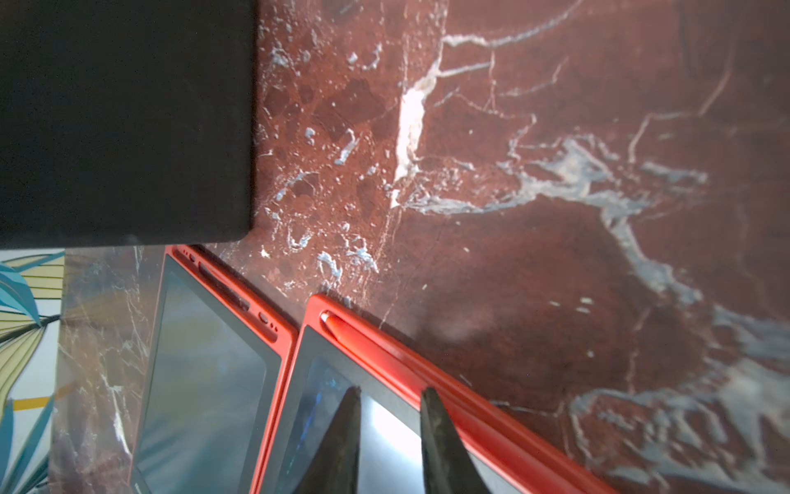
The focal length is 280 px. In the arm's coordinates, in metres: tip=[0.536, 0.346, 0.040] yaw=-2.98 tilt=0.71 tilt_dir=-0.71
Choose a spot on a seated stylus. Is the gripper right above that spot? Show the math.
Seated stylus: at (372, 343)
Spot straight below the gripper: (406, 386)
Gap right in the image ≈ -0.016 m
Gap up in the image ≈ 0.013 m
Image right, in the arm's axes = (cos(yaw), sin(yaw)) = (cos(-2.98), sin(-2.98)) = (-0.987, -0.161)
Image up, in the arm's axes = (-sin(yaw), cos(yaw)) = (0.161, -0.987)
Move = gap right × image right + gap up × image up = -0.016 × (-0.987, -0.161) + 0.013 × (0.161, -0.987) = (0.018, -0.010) m
Goal = tip + move = (0.536, 0.346) + (0.018, -0.010) = (0.554, 0.336) m
Distance to move = √(0.018² + (-0.010)²) = 0.021 m
Lined up (within 0.02 m)? 0.021 ≥ 0.02, so no
